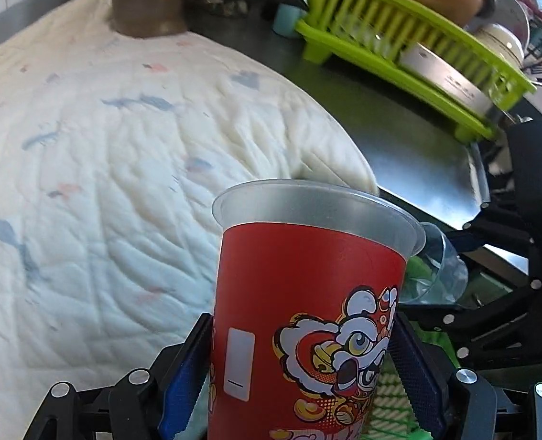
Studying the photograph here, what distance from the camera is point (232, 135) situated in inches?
10.91

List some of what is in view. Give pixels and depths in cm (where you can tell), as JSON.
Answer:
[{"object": "red printed cup", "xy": [300, 362], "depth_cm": 7.6}, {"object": "lime dish rack", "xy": [396, 38], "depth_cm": 34.9}, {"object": "metal pot", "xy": [146, 5]}]

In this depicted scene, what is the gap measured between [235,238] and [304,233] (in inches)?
0.94

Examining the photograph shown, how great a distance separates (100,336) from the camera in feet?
0.519

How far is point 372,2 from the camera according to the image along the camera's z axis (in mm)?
319

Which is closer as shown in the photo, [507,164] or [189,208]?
[189,208]

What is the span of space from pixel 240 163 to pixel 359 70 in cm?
35.3

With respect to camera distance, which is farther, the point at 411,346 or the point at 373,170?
the point at 373,170

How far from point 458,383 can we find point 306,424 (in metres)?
0.047

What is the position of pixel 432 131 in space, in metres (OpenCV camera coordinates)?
(0.257, -0.149, 0.413)

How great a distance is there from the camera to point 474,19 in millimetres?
336

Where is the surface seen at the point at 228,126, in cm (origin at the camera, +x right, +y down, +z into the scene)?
(-4.3, -9.3, 28.2)

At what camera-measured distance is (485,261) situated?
0.313 metres

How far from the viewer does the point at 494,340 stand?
118 mm

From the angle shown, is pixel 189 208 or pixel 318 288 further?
pixel 189 208

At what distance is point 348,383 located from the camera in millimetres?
77

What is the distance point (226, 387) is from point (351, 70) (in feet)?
1.690

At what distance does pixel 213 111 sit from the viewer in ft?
0.964
